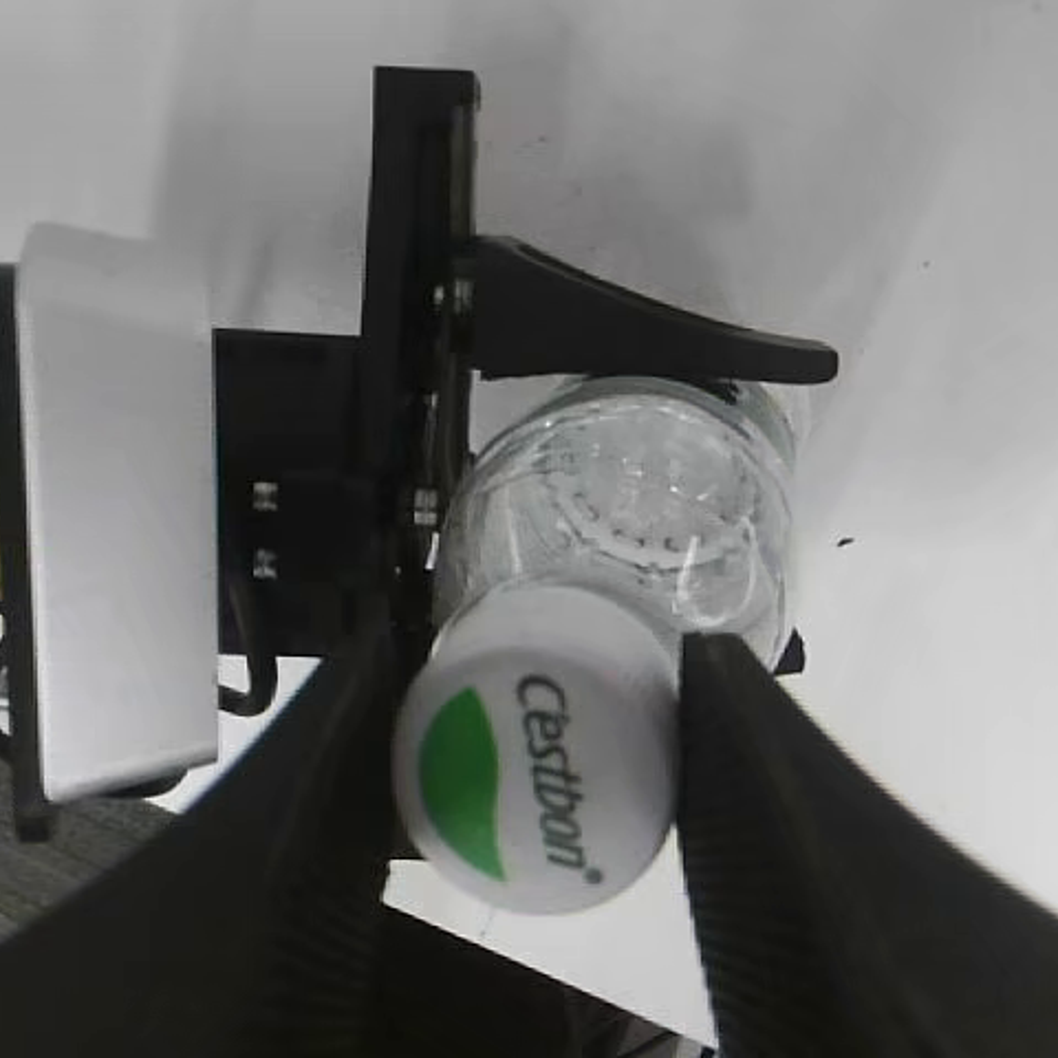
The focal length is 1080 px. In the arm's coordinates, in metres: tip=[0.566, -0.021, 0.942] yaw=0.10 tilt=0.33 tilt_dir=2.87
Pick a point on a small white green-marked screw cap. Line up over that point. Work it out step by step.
Small white green-marked screw cap: at (532, 765)
Where the gripper would land: (541, 715)
Error right in the image ~ 0.003 m
Error up in the image ~ 0.004 m
Image right, in the arm's axes = (cos(yaw), sin(yaw)) = (cos(0.10), sin(0.10)) = (0.995, 0.100)
Image up, in the arm's axes = (-sin(yaw), cos(yaw)) = (-0.100, 0.995)
Move = error right * image right + error up * image up = 0.003 * (0.995, 0.100) + 0.004 * (-0.100, 0.995) = (0.003, 0.004) m
Target = tip + move = (0.566, -0.021) + (0.003, 0.004) = (0.569, -0.017) m
Length of the move = sqrt(0.003**2 + 0.004**2) = 0.005 m
Lined up before moving (within 0.02 m)? 0.005 < 0.02, so yes
